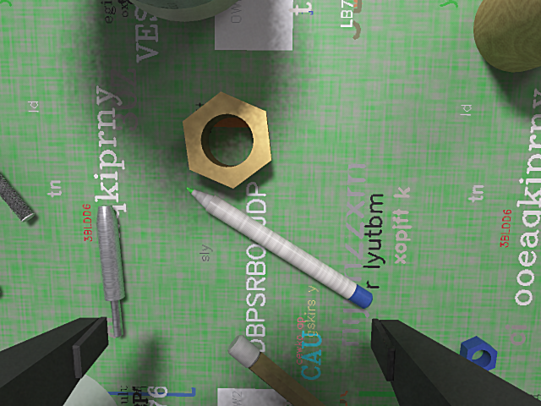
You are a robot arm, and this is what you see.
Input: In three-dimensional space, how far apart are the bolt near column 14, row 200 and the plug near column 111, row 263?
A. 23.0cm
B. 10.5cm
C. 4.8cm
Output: C. 4.8cm
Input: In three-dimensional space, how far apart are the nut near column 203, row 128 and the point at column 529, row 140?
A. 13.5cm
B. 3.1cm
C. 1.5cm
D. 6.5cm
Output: A. 13.5cm
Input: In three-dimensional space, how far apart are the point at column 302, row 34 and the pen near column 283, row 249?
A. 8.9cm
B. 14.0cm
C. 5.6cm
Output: A. 8.9cm
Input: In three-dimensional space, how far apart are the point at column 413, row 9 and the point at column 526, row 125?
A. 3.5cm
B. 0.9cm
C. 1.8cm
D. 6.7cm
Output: D. 6.7cm
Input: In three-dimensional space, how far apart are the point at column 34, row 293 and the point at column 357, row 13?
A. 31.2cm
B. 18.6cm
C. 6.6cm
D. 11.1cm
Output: B. 18.6cm
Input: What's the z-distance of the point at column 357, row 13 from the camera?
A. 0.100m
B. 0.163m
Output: B. 0.163m
